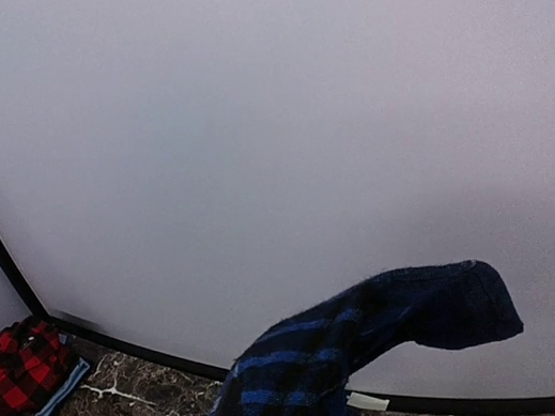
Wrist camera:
Operator: Please tell me the depth of point (312, 242) as seen from the camera. Use cm. Digits only.
Robot: 39.2
Operator: Please tell me the depth of point (141, 234) as seen from the camera. Use cm. Digits only.
Robot: 48.3
Operator: Please tell me the depth of point (334, 63) as seen from the camera. Use cm. Digits only.
Robot: 28.6
Operator: Please tell me the depth of point (81, 89) as seen from the camera. Use cm. Digits only.
Robot: 38.3
